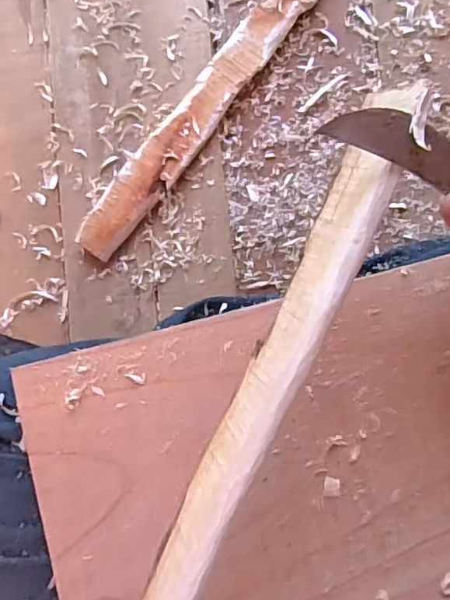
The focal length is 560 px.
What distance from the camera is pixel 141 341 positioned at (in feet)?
1.170

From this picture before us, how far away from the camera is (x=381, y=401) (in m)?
0.361

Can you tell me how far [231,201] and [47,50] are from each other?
26.3cm

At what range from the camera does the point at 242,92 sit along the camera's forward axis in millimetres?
591

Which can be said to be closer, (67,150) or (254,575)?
(254,575)

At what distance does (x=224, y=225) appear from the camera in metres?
0.590

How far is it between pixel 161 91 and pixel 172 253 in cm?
17.9

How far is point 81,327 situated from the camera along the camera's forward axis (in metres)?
0.600

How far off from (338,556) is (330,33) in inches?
19.96

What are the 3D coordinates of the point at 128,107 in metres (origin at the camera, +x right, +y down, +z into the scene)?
(-0.105, -0.211, 0.601)

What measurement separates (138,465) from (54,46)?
0.471 meters

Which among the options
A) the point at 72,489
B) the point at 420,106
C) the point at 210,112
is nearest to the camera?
the point at 420,106

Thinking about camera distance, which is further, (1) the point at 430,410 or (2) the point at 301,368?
(1) the point at 430,410

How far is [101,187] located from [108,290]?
0.359ft

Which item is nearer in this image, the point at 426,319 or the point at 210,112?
the point at 426,319

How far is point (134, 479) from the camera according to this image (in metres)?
0.355

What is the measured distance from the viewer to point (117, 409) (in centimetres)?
35.6

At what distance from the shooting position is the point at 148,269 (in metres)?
0.597

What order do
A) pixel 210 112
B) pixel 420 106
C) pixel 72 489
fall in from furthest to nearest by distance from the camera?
1. pixel 210 112
2. pixel 72 489
3. pixel 420 106

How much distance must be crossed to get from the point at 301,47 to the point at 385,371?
396 mm

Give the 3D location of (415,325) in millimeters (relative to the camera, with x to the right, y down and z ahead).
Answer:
(125, 16, 363)

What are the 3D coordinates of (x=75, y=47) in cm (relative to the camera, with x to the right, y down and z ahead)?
(-16.4, -27.8, 60.1)

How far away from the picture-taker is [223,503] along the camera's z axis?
0.258m
